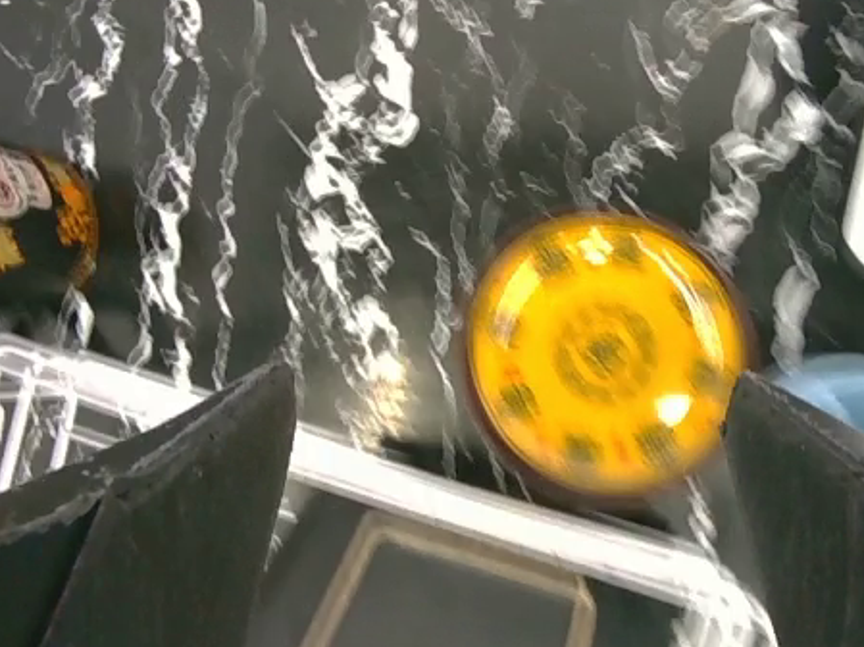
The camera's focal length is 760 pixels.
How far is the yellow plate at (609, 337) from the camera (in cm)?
39.4
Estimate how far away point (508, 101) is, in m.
0.412
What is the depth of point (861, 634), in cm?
9.1
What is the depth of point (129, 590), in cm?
8.7
